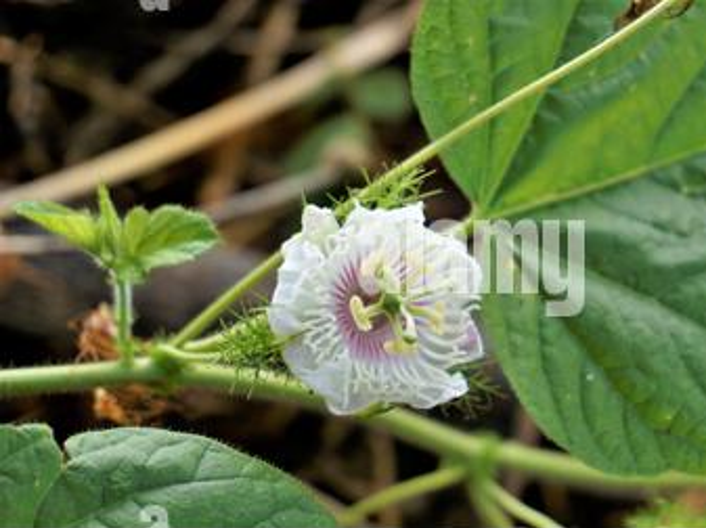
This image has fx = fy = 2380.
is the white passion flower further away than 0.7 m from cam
No.
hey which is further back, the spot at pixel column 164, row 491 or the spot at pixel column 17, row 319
spot at pixel column 17, row 319
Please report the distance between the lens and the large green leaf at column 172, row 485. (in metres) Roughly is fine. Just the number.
0.44
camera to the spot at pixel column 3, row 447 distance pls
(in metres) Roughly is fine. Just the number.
0.44
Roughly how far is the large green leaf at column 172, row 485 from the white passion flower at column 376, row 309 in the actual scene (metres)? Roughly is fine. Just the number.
0.05
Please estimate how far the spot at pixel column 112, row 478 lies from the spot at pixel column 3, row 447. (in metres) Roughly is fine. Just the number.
0.02
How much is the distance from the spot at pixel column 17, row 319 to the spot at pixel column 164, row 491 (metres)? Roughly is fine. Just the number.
0.19
